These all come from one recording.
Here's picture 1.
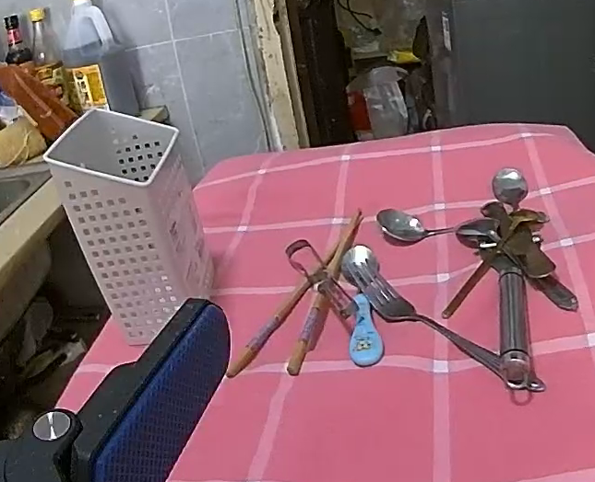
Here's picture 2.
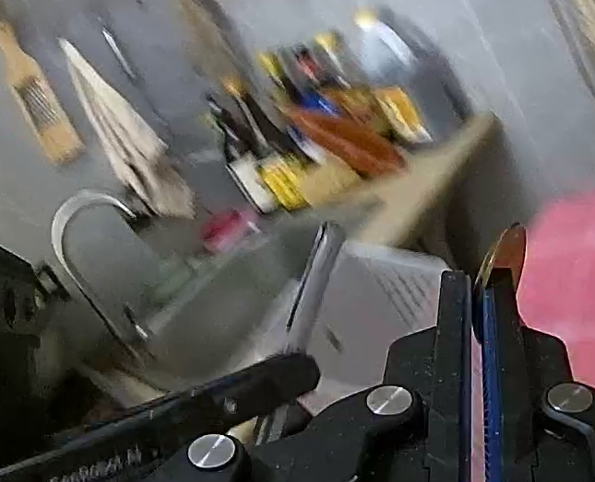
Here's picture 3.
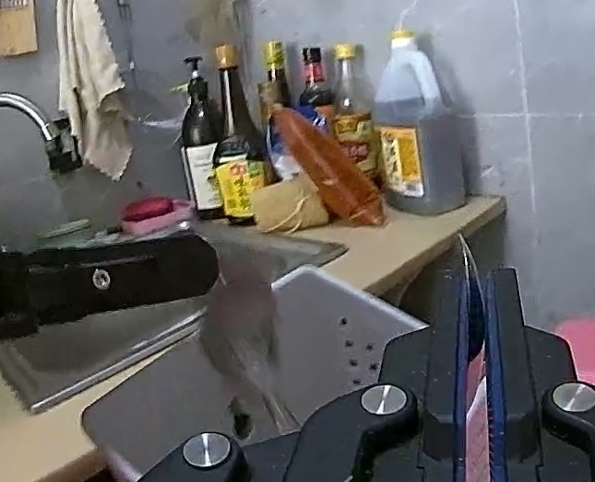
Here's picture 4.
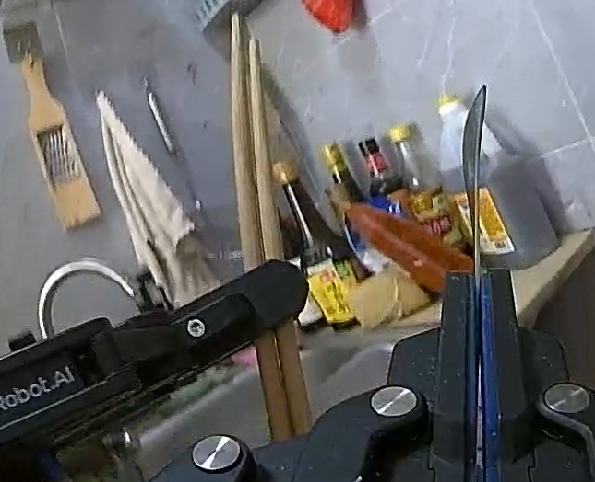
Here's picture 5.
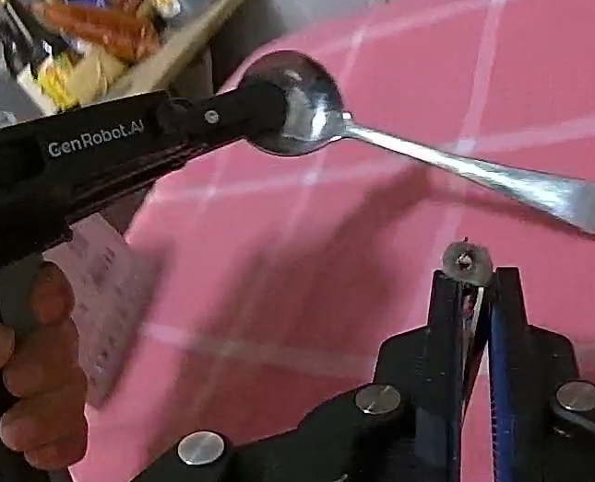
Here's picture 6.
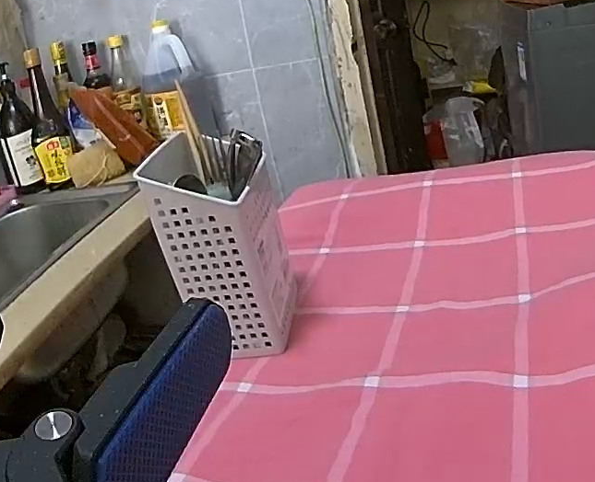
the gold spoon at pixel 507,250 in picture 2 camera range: 11.7 cm
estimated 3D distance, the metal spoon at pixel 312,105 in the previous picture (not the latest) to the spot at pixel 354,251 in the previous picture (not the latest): 6.9 cm
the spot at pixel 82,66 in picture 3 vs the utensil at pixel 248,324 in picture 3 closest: The utensil at pixel 248,324 in picture 3
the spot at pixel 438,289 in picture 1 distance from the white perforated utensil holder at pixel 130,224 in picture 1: 23.4 cm
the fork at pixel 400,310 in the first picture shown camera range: 41.4 cm
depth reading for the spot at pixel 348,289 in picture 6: 52.5 cm
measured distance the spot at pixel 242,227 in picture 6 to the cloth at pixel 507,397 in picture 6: 21.5 cm
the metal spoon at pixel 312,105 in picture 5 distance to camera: 22.4 cm
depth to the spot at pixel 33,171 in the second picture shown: 95.3 cm
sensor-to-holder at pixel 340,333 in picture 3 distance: 22.4 cm
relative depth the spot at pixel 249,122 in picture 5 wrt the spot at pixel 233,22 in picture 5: -69.9 cm
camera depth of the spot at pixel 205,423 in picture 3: 18.0 cm
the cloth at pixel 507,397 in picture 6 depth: 33.5 cm
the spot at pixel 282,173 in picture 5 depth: 33.8 cm
